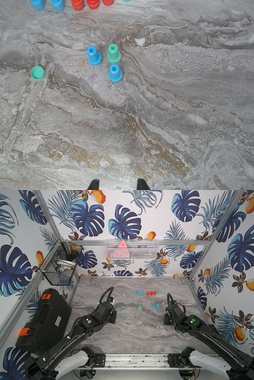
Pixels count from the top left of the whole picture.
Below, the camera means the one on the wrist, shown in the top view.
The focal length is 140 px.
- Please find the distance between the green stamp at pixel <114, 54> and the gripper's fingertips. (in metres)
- About 0.210 metres.
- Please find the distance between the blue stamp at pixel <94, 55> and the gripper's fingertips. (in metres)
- About 0.215 metres.
